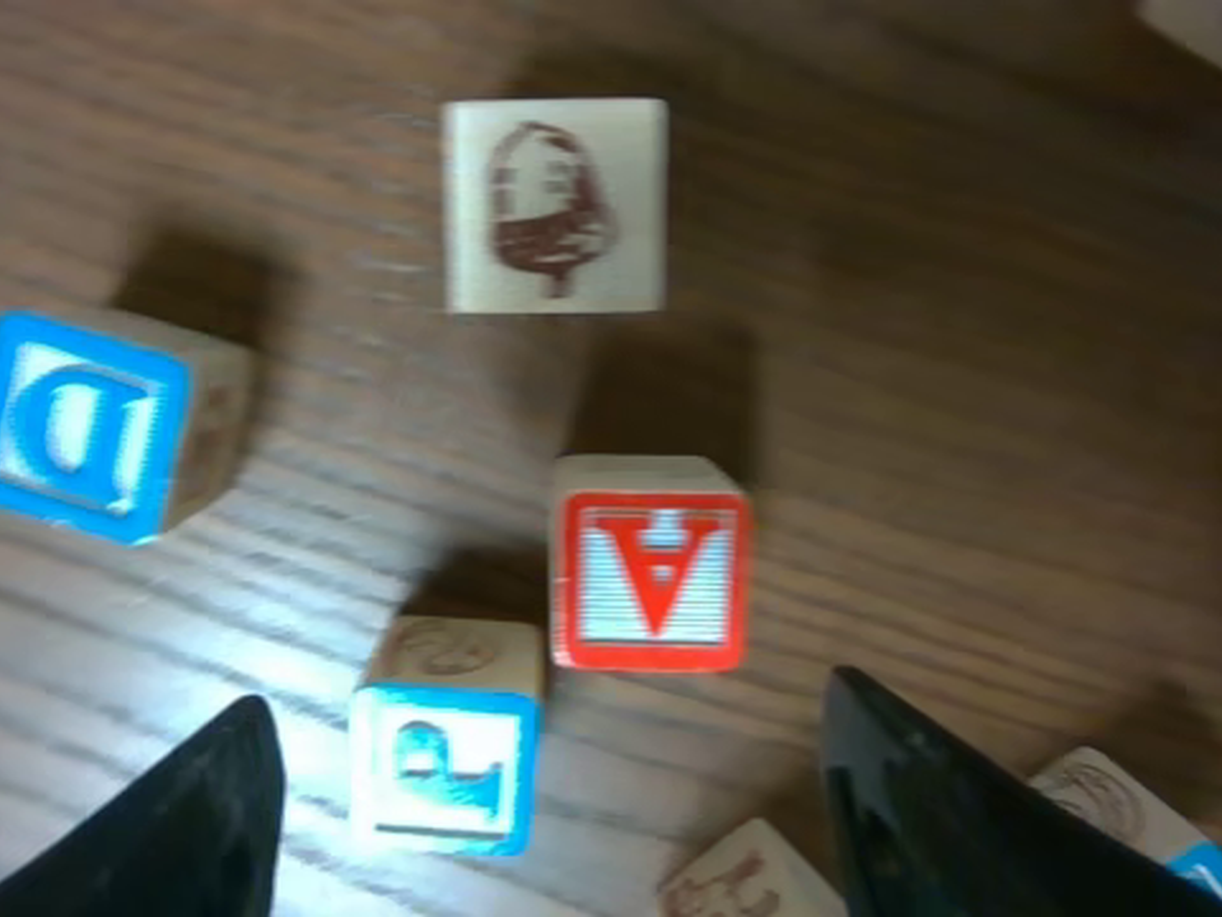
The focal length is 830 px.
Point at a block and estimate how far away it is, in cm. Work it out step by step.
Location: (553, 164)
Edge pixels: (446, 206), (663, 206)
Apparent size = 663 - 446 = 217 px
Real size ≈ 3.1 cm
Depth = focal length * real size / apparent size = 830 * 3.1 / 217 = 11.9 cm
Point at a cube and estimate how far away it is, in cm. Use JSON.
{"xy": [113, 390], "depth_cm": 12.4}
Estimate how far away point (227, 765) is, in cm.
8.1
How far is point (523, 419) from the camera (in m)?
0.154
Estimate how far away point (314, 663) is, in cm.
16.3
